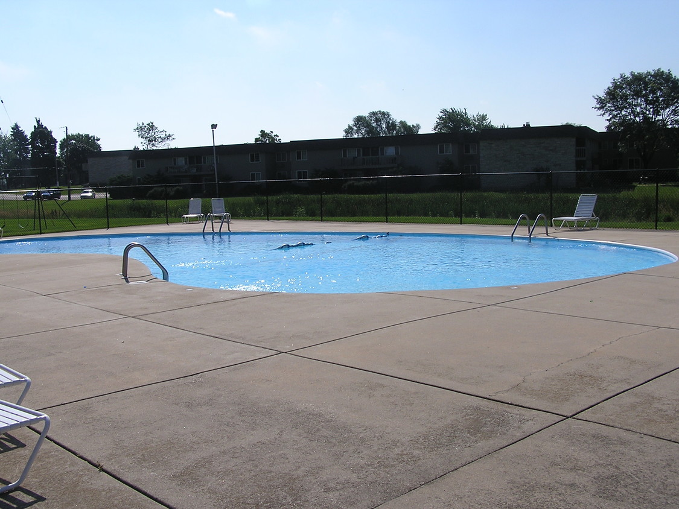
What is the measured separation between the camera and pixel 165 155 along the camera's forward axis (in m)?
72.4

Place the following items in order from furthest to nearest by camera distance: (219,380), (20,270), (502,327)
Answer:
(20,270) > (502,327) > (219,380)

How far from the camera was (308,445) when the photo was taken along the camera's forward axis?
393 centimetres

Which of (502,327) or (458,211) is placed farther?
(458,211)

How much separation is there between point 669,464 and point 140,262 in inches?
455

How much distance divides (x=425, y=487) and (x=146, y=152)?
73.8 m

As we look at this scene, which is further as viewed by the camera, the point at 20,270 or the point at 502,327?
the point at 20,270

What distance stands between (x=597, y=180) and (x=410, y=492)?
5586cm

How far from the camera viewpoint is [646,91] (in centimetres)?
7712

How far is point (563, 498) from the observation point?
10.5 ft

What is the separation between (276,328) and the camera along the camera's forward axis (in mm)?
7027

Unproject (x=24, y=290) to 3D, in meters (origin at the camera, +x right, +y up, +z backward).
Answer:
(-5.03, -0.58, -10.12)

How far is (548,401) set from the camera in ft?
14.9

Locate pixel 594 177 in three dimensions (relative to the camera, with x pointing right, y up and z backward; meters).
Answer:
(21.20, 6.46, -52.78)

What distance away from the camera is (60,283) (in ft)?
35.2

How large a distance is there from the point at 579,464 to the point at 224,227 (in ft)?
73.0

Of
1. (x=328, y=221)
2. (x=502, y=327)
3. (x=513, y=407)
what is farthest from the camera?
(x=328, y=221)

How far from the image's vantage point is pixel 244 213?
32781 mm

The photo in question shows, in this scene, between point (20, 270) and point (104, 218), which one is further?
point (104, 218)

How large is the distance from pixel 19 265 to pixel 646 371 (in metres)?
12.6

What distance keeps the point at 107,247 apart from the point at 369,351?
16.6 m

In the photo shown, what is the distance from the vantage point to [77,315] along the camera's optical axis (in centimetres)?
802

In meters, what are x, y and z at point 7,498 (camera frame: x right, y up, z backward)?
(-1.75, -1.29, -3.35)
